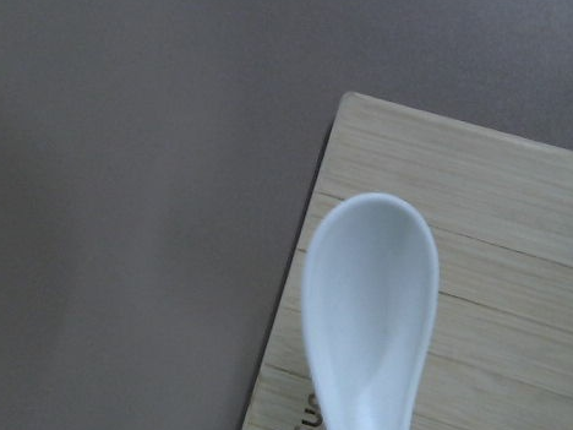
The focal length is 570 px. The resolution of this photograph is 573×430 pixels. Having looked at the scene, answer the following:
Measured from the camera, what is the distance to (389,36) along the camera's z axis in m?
0.230

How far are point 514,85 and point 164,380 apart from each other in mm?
185

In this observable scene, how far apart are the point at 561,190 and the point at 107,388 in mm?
196

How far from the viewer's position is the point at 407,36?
0.229 meters

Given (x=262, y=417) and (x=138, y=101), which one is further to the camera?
(x=138, y=101)

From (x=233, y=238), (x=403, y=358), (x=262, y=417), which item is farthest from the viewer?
(x=233, y=238)

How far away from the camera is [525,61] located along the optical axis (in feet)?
0.726

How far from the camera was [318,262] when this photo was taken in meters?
0.161

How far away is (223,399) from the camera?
0.755 ft

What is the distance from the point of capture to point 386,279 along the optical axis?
16.5cm

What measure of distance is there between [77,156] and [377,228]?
0.466ft

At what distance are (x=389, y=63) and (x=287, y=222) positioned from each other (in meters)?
0.077

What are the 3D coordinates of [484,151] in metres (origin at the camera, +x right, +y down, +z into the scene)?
(0.073, -0.024, 0.206)

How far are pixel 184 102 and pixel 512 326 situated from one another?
158mm

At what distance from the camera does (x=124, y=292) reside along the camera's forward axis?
240mm

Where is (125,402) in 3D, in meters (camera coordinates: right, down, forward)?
(-0.066, 0.077, 0.237)

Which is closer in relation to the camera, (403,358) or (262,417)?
(403,358)

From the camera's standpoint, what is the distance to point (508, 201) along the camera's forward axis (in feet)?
0.667

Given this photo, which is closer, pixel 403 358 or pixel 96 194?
pixel 403 358

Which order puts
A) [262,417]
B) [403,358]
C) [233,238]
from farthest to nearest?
[233,238] > [262,417] > [403,358]

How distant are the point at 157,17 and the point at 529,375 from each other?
0.206 metres

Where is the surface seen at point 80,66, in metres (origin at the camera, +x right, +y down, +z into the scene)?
(-0.088, -0.063, 0.250)

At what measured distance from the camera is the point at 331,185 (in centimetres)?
21.4
